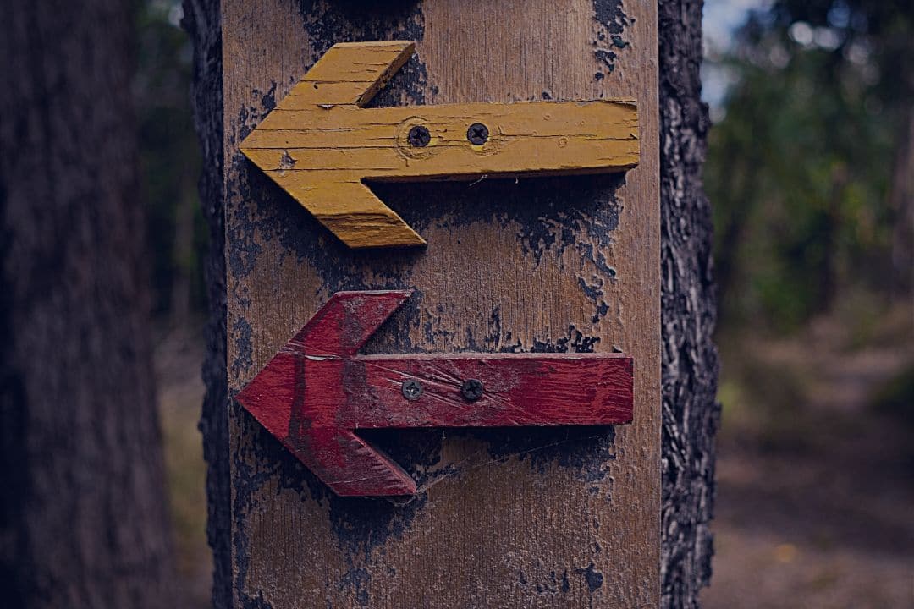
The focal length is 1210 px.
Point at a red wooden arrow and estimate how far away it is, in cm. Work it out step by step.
Position in the image: (415, 392)
Edge pixels: (237, 398), (631, 387)
Size in the image = √((631 − 237)² + (398 − 387)²) = 394 px
True size ≈ 14.5 cm
Depth = focal length × true size / size in the image = 1210 × 14.5 / 394 = 44.5 cm
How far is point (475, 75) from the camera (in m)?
0.46
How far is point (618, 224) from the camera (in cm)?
45.5
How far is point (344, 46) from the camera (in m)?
0.45
